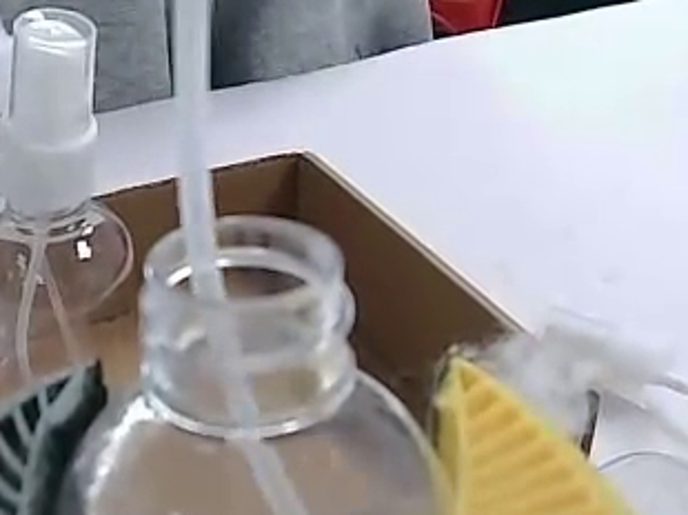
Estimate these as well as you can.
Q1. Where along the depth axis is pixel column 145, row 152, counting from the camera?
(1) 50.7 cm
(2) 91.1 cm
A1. (1)

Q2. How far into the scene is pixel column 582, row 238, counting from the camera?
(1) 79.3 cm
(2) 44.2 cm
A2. (2)

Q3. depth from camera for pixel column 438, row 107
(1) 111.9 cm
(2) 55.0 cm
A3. (2)

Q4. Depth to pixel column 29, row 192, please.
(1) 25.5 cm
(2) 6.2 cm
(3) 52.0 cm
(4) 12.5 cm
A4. (1)

